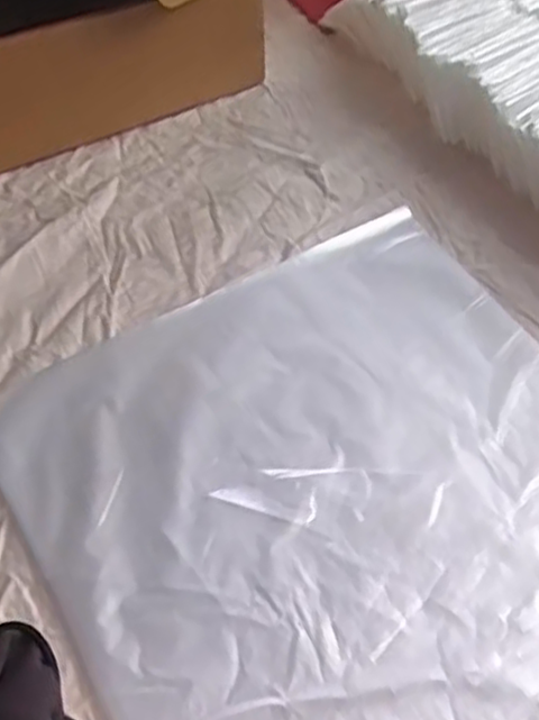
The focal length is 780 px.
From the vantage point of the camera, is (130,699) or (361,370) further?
(361,370)

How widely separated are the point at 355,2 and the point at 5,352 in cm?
40.1

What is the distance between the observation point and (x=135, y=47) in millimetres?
528

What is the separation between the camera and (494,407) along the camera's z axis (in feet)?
1.394

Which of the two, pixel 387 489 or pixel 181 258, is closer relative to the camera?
pixel 387 489

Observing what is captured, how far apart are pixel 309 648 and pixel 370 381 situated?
15.4 centimetres

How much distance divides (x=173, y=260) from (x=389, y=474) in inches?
7.82

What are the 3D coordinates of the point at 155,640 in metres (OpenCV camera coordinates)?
(-0.052, 0.128, 0.353)

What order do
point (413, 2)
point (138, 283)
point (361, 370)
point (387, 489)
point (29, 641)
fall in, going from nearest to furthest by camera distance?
point (29, 641) → point (387, 489) → point (361, 370) → point (138, 283) → point (413, 2)

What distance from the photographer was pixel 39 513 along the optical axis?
1.297ft

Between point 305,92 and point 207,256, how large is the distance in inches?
7.36

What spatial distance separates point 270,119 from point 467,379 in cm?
26.3

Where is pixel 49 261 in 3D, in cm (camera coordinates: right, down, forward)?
(-13.7, -6.1, 50.0)

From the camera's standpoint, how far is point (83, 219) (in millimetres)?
521

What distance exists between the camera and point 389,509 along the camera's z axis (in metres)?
0.391

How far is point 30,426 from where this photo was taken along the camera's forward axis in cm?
42.6

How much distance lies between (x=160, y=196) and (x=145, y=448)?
201mm

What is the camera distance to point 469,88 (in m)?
0.533

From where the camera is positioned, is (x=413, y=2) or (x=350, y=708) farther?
(x=413, y=2)

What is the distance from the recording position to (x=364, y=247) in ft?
1.631

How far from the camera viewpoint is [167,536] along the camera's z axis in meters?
0.379

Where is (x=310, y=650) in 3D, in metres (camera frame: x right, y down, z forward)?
(0.019, 0.132, 0.347)

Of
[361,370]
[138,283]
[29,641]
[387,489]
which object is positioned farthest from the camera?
[138,283]
